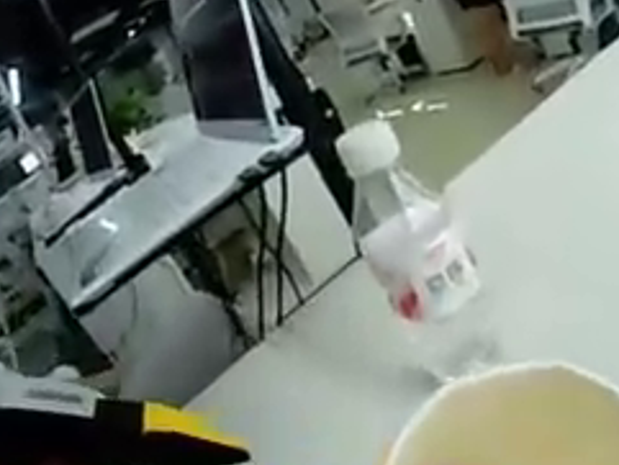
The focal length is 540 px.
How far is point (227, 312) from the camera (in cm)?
93.7
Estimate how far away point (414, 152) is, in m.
3.03
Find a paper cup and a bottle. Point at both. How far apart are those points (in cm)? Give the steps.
Paper cup: pixel (550, 443), depth ≈ 10.4 cm
Bottle: pixel (414, 250), depth ≈ 29.2 cm
Offset in the image plane ≈ 3.9 cm
Depth offset = 29.2 − 10.4 = 18.8 cm
Straight-line distance = √(offset in the image plane² + depth offset²) = √(3.9² + 18.8²) = 19.2 cm
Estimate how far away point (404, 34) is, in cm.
435.1
